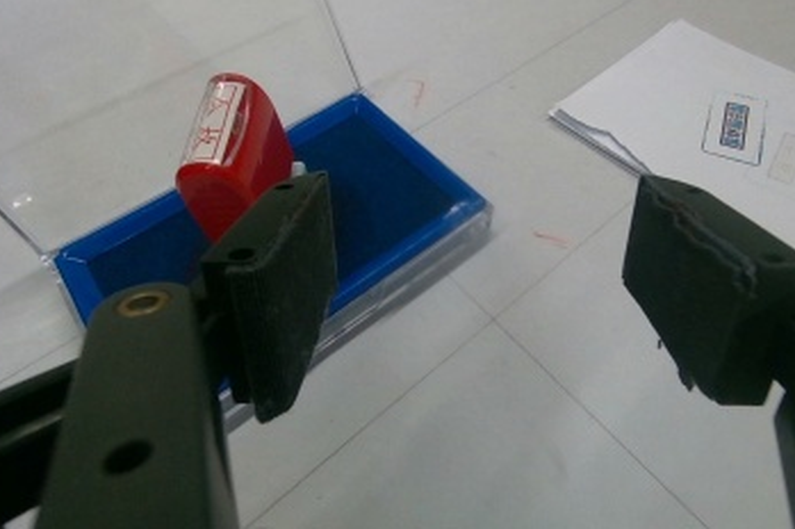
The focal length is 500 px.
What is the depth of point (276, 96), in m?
0.240
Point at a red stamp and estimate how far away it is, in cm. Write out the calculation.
Location: (233, 147)
Edge pixels: (178, 190), (274, 106)
Apparent size = sqrt((274 - 178)^2 + (190 - 106)^2) = 128 px
Physical size: about 3.9 cm
Distance from the camera = focal length * physical size / apparent size = 500 * 3.9 / 128 = 15.2 cm
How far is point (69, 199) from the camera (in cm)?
20.6
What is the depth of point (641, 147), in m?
0.211
